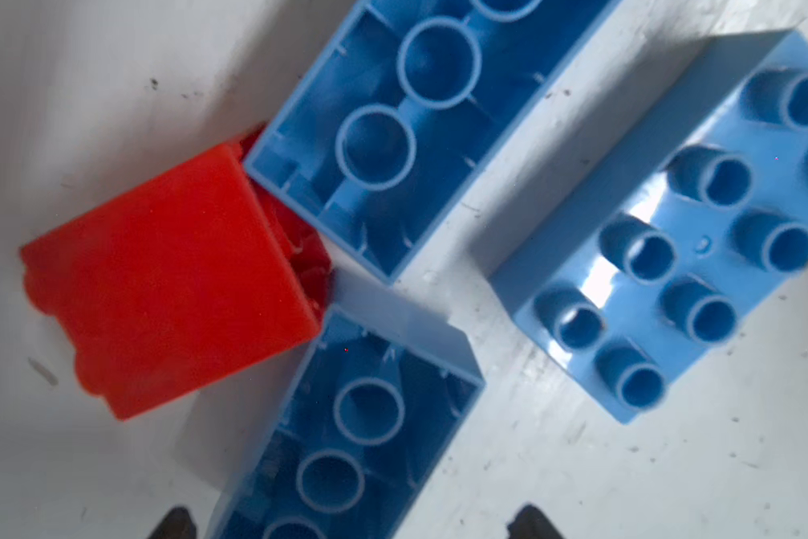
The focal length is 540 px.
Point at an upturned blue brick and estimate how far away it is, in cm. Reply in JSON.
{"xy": [336, 476], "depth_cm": 10.6}
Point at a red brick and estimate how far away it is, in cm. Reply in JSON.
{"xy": [168, 287], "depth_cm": 8.6}
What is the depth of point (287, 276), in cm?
8.4
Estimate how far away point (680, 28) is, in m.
0.104
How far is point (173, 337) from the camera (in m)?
0.088
